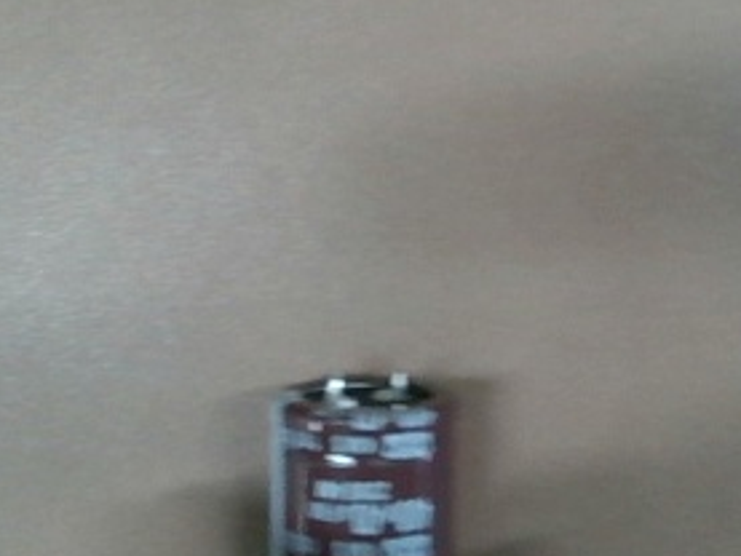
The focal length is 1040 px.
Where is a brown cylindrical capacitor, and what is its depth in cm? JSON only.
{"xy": [362, 551], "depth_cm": 15.5}
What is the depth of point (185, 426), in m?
0.186
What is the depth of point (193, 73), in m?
0.182
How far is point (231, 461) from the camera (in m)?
0.186
